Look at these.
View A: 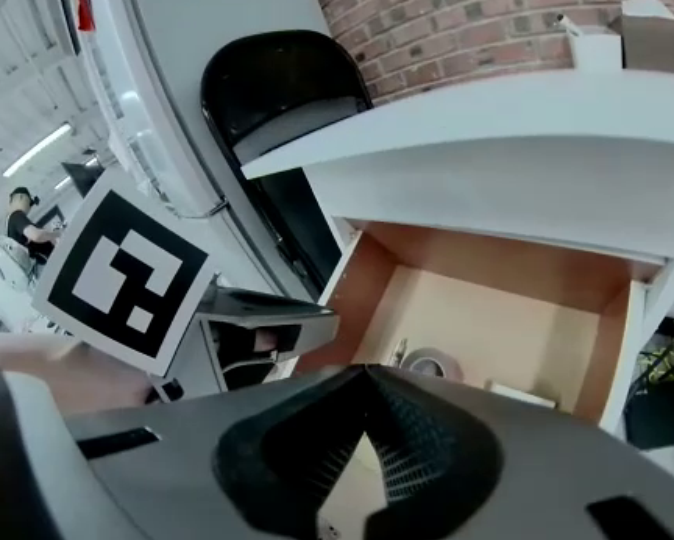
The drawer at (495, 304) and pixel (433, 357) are 10.0 centimeters apart.
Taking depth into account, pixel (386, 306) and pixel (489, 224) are 21.8 centimeters apart.
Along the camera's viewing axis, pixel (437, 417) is 6.3 centimeters out.
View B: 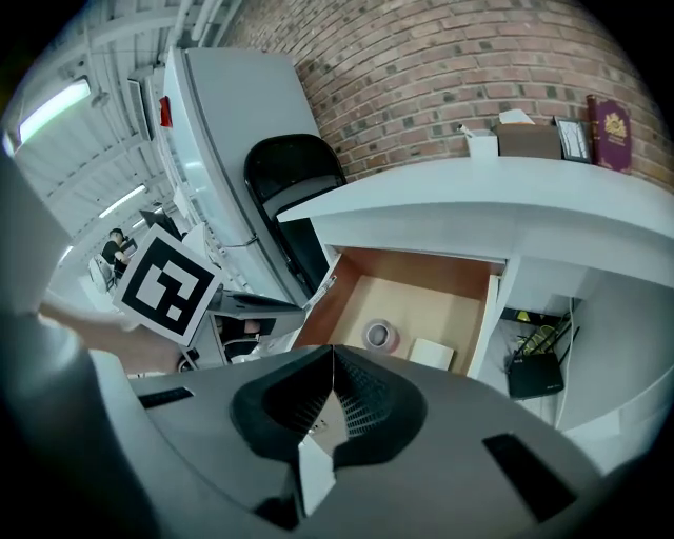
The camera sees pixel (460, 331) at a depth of 22.3 centimeters.
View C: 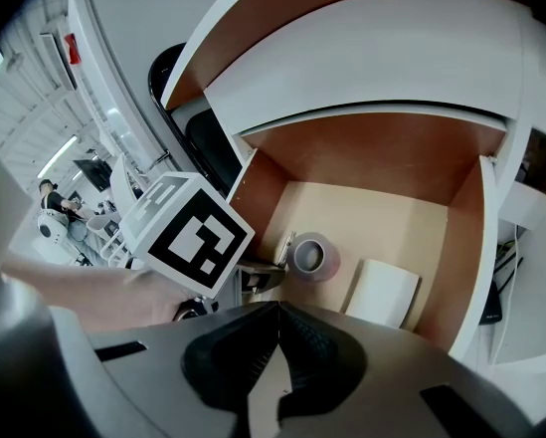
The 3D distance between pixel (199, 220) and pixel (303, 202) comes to 20.1 centimeters.
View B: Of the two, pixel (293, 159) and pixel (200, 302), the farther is pixel (293, 159).
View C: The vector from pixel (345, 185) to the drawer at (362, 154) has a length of 8.0 centimeters.
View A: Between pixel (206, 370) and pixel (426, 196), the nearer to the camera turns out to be pixel (206, 370).
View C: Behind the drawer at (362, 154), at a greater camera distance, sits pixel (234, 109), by 2.3 centimeters.
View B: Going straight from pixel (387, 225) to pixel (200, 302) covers 21.7 centimeters.
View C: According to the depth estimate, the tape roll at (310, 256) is 19.4 centimeters from the camera.
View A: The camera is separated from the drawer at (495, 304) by 23.8 centimeters.
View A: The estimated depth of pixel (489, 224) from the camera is 13.9 centimeters.
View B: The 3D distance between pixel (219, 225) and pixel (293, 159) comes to 40.1 centimeters.
